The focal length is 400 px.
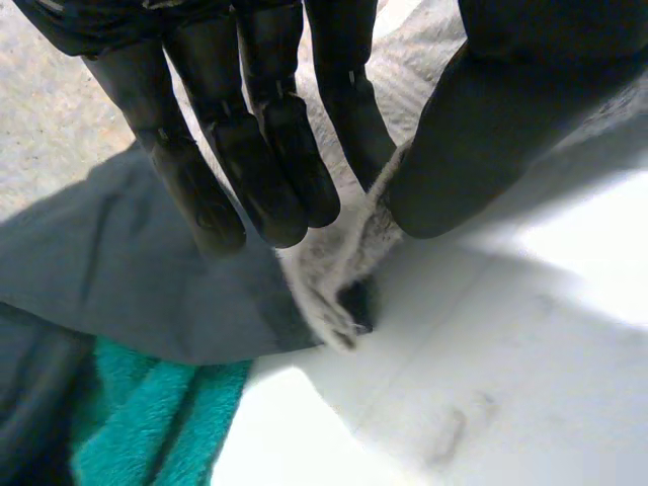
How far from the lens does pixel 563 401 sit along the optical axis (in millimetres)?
96

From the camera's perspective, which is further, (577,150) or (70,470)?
(70,470)

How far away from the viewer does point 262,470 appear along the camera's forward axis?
0.148 m

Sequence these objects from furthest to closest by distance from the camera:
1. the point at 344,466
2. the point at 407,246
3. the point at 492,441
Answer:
the point at 407,246 → the point at 344,466 → the point at 492,441

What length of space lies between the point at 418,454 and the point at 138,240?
0.153 m

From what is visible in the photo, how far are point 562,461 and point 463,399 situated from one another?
2.9 centimetres

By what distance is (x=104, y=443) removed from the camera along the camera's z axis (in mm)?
168

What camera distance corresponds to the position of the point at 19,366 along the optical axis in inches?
7.07

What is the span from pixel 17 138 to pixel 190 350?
51.3cm

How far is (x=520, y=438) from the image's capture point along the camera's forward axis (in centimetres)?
9.7

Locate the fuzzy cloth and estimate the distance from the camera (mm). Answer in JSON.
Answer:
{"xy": [153, 426], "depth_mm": 172}

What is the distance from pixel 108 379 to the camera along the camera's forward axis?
181mm

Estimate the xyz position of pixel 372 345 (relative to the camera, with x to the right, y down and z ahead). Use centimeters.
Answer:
(1.8, 3.8, 15.3)

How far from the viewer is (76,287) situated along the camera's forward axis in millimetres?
180

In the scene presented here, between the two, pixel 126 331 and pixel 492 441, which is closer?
pixel 492 441

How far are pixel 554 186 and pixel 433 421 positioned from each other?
0.092 metres

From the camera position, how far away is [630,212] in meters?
0.117

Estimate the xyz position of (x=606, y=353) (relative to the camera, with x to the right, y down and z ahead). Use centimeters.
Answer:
(6.9, 2.6, 9.7)
